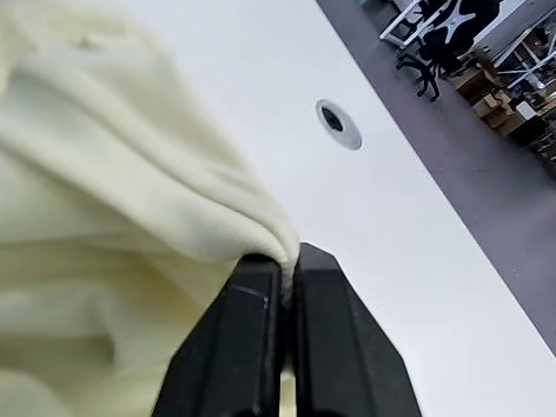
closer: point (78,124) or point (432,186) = point (78,124)
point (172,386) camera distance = 5.8 cm
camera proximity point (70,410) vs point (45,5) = point (70,410)
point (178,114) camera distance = 11.0 cm
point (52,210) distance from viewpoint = 10.0 cm
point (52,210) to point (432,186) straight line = 38.5 cm
